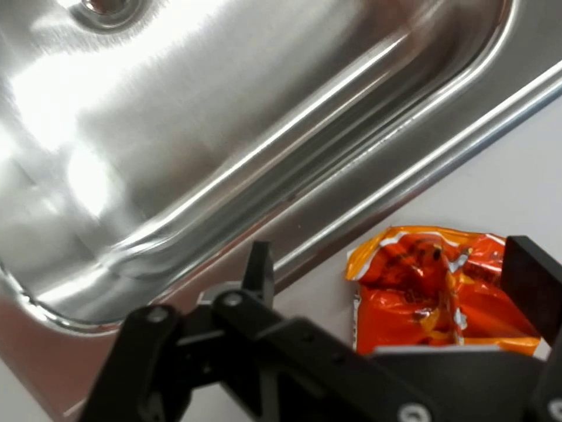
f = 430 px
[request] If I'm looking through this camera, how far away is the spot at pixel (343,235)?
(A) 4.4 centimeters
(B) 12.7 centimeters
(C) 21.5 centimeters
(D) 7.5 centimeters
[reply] C
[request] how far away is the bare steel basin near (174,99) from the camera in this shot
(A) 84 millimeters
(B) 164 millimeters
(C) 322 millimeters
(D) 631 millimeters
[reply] C
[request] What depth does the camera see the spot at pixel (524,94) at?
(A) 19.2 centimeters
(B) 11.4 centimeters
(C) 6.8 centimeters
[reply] A
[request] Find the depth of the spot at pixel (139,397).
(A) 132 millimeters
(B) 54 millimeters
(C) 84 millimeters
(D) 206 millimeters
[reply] C
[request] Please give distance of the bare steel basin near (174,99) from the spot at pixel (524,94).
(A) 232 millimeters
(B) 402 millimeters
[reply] A
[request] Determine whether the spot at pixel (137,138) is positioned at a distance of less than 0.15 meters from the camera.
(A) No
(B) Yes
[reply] A
